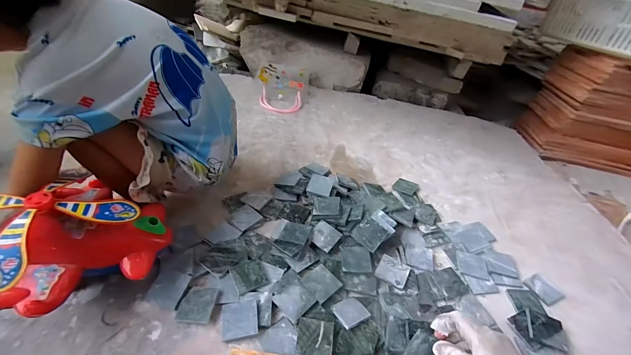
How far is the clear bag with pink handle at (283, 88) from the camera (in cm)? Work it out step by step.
Opposite edges: (257, 78), (309, 78)
True span ≈ 16.5 cm
Apparent span = 309 - 257 = 52 px
Focal length ≈ 290 px
Distance from the camera = focal length · true span / apparent span = 290 · 16.5 / 52 = 92.0 cm
